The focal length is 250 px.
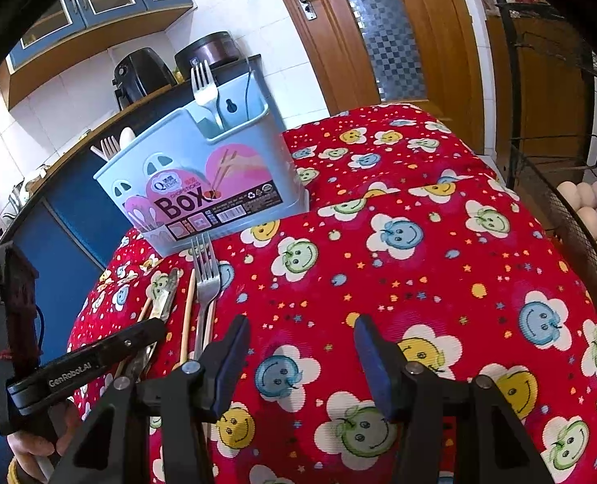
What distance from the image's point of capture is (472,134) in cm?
101.1

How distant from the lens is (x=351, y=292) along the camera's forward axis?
14.6 cm

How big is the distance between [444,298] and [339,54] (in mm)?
1306

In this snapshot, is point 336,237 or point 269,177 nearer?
point 336,237

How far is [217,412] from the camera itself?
2.40 inches

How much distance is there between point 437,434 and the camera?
4.2 cm

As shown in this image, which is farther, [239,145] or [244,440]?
[239,145]

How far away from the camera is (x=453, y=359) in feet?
0.303

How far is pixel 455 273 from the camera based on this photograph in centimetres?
12.3

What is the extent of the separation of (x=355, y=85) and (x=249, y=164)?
1213 mm

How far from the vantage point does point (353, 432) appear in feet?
0.289

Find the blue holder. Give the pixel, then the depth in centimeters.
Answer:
[203,170], 18.8 centimeters

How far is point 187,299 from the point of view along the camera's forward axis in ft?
0.621

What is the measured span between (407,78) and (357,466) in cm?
138.6

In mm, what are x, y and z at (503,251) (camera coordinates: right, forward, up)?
(128, 117, -4)

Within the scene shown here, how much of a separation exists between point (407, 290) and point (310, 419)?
0.088m

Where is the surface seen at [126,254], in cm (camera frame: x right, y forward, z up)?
(-28.8, 34.4, -1.7)

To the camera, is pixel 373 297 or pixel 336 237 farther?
pixel 336 237
